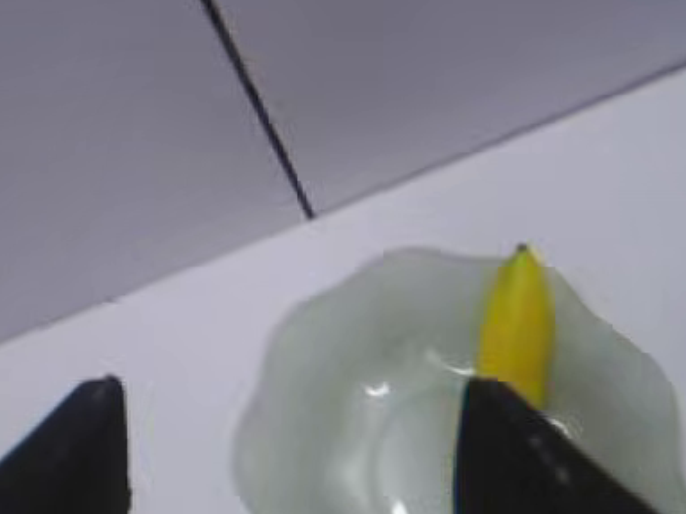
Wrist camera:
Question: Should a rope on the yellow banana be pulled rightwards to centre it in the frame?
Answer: No.

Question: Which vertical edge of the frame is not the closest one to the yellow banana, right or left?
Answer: Left.

